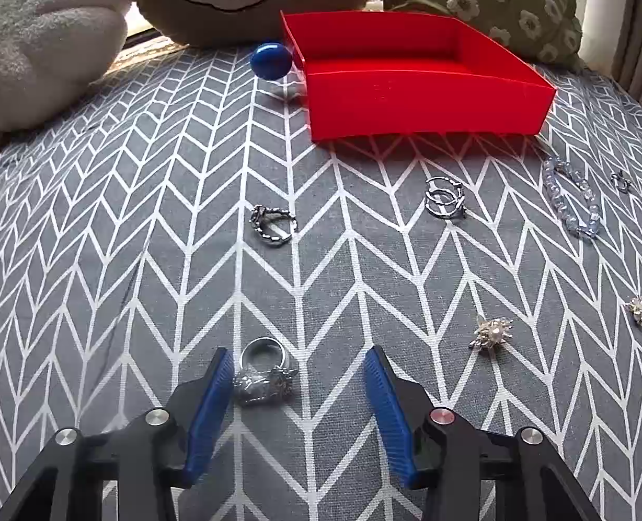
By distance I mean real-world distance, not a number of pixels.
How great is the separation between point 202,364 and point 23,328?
0.136 m

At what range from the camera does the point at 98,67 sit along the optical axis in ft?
1.000

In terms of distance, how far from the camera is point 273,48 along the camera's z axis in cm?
21.5

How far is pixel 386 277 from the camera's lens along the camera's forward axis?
0.490 feet

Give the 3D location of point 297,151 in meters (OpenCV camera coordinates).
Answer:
(-0.015, -0.073, 0.204)

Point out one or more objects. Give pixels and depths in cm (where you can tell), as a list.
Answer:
- chunky silver ring (264, 373)
- red tray (426, 84): 17.6 cm
- double ring (444, 197)
- twisted ring (272, 226)
- blue ball (270, 60): 21.7 cm

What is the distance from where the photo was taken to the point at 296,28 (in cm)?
27.1

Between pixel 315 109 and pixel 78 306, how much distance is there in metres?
0.185

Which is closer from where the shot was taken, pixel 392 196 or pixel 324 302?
pixel 324 302

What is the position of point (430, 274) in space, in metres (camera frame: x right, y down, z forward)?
(0.053, 0.006, 0.150)

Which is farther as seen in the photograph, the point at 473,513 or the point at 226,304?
the point at 226,304

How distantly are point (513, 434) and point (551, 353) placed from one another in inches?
1.80

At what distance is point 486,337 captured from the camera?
12.3 centimetres

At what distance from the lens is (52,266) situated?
160 millimetres

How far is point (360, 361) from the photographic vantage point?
5.01 inches

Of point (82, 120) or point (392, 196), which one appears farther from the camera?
point (82, 120)

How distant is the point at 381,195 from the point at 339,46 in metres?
0.228

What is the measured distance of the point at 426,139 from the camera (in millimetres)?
211
